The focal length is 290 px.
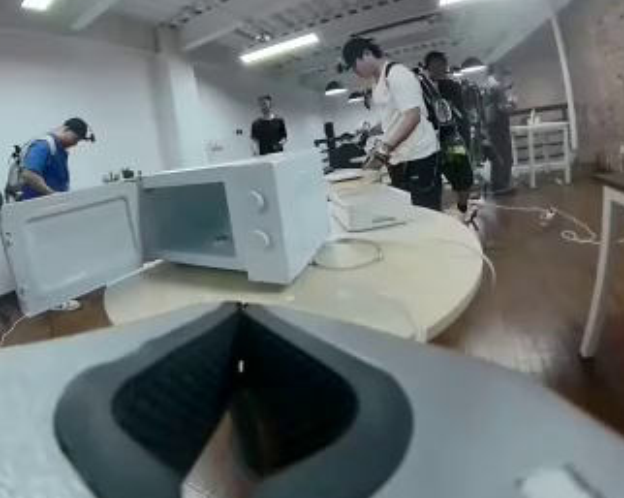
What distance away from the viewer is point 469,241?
0.66 metres

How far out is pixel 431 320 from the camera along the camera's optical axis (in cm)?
43.4

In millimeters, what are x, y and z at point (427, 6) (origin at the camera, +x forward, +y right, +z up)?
(3211, 1843, 3216)

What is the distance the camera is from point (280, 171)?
0.50 meters

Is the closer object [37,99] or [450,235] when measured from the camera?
[450,235]

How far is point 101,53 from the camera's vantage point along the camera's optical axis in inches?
82.50

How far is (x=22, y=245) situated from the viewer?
39.8cm

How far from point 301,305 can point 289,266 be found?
0.240 feet

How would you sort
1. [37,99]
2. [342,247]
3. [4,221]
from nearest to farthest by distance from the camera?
[4,221]
[342,247]
[37,99]

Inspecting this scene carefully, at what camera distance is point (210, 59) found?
3.57 m

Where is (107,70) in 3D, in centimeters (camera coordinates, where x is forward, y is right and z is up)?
(222.2, -217.0, 184.1)

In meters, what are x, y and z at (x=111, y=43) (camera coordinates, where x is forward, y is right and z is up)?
(2.152, -2.155, 2.177)

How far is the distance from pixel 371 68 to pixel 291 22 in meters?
3.11

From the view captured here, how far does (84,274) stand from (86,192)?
18.3 centimetres

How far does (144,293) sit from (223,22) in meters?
3.47

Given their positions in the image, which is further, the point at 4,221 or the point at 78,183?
the point at 78,183

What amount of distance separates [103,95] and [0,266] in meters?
2.00

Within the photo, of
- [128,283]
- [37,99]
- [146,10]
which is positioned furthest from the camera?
[146,10]

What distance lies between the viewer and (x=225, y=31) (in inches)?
107.80

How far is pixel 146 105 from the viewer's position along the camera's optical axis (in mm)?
2785

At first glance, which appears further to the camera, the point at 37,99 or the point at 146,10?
the point at 146,10

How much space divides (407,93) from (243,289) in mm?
1300

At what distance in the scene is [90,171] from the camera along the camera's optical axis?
2.31m
